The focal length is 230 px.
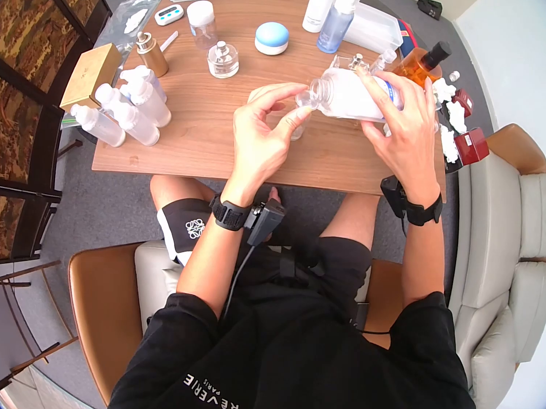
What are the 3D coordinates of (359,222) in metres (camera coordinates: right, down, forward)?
(0.243, 0.050, 0.601)

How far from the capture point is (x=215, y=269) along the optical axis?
1.011 ft

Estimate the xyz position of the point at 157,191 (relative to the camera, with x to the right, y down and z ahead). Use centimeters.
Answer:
(-28.9, -3.1, 50.7)

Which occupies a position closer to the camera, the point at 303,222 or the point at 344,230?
the point at 344,230

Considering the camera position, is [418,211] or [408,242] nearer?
[418,211]

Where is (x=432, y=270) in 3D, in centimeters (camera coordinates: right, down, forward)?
(25.8, 10.9, 28.7)

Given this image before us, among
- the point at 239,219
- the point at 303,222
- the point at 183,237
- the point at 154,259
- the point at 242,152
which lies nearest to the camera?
the point at 242,152

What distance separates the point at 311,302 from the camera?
0.416m

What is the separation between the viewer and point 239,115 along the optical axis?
0.238 m

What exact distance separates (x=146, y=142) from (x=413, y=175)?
41.0cm

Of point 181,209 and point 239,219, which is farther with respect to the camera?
point 181,209

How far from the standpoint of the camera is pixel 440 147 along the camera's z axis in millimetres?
407

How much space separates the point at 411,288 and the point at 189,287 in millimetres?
372

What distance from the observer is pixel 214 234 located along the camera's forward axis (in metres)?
0.295

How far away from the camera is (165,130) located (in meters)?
0.348

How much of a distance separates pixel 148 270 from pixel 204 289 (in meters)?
0.338

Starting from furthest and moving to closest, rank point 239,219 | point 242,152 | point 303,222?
point 303,222, point 239,219, point 242,152

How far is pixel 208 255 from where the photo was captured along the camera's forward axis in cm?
30.0

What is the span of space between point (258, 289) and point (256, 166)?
276 mm

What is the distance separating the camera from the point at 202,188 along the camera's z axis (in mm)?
532

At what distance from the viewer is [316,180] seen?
36.4 centimetres

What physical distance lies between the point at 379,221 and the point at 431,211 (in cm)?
81.3

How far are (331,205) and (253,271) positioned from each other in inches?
24.96
